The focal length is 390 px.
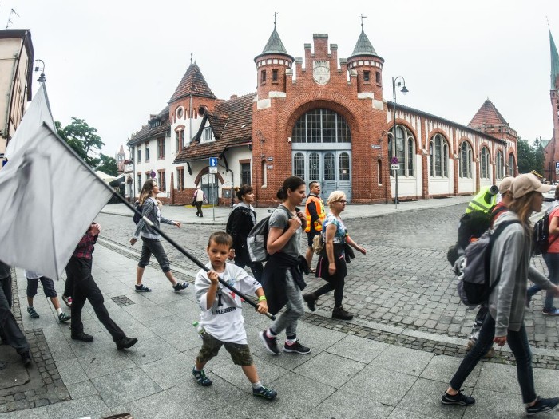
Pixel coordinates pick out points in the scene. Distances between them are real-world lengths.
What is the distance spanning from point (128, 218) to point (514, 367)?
74.3 ft

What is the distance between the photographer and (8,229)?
240 cm

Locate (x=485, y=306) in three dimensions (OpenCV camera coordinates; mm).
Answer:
(2107, 985, 3852)

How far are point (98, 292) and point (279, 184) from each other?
20471 mm

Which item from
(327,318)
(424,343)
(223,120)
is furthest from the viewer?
(223,120)

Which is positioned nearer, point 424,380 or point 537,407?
point 537,407

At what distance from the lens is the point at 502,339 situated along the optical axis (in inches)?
102

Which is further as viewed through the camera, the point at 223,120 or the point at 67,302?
the point at 223,120

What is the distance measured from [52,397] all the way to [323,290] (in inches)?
119

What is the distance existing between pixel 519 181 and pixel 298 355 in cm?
259

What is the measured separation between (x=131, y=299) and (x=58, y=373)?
2.42m

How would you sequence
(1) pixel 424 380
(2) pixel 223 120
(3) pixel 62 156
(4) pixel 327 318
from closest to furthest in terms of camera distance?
(3) pixel 62 156
(1) pixel 424 380
(4) pixel 327 318
(2) pixel 223 120

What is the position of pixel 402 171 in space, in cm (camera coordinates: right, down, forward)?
(954, -298, 2970)

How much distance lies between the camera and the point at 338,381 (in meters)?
3.38

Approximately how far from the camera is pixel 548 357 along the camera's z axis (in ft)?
11.9

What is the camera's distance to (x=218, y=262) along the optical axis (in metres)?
3.18

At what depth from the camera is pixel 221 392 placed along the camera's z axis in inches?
128

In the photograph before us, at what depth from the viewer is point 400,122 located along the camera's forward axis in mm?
28594

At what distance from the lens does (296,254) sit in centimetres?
394

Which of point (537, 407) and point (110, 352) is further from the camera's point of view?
point (110, 352)

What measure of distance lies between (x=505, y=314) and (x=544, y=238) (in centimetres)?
299

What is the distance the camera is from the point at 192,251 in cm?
1022

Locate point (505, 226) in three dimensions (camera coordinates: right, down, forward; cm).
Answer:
(158, 12, 263)
